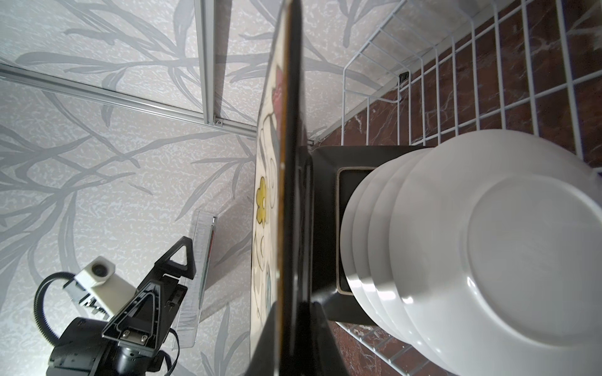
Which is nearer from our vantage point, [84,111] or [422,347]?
[422,347]

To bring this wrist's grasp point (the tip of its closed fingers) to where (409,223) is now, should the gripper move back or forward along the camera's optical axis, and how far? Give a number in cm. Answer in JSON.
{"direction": "forward", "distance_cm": 7.4}

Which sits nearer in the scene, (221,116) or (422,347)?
(422,347)

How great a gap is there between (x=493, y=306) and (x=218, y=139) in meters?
0.795

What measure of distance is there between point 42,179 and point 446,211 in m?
0.936

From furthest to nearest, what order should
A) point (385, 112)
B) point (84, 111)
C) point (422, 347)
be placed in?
1. point (84, 111)
2. point (385, 112)
3. point (422, 347)

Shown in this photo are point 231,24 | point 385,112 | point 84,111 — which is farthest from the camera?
point 84,111

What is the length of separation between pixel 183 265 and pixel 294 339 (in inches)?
14.90

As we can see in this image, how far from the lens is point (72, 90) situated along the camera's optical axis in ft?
2.061

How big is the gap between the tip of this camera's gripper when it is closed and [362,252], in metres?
0.135

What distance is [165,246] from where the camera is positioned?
685 mm

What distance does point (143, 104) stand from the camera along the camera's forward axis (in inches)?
26.93

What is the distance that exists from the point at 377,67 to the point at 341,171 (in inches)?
13.09

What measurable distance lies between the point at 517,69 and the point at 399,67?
220 millimetres

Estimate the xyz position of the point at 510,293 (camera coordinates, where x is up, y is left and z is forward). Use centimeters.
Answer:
(-6.5, -14.5, 14.1)

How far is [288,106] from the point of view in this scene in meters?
0.065

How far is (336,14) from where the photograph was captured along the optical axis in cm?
36.5

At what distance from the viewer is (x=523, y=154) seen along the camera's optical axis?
16.2 cm

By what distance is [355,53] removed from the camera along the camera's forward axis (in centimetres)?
43.7

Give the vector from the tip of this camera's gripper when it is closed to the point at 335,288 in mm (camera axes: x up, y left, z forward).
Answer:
(-54, -49, 144)

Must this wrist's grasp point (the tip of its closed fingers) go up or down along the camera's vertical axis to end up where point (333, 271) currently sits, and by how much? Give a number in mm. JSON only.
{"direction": "down", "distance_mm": 37}

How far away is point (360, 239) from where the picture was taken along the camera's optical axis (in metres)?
0.214

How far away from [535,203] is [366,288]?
0.471 feet

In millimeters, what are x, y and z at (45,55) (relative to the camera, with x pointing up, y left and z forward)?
(315, 616, 527)

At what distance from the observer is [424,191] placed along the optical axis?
0.170m

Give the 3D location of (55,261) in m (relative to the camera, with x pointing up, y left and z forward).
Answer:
(-0.188, 0.664, 0.588)

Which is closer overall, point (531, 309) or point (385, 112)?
point (531, 309)
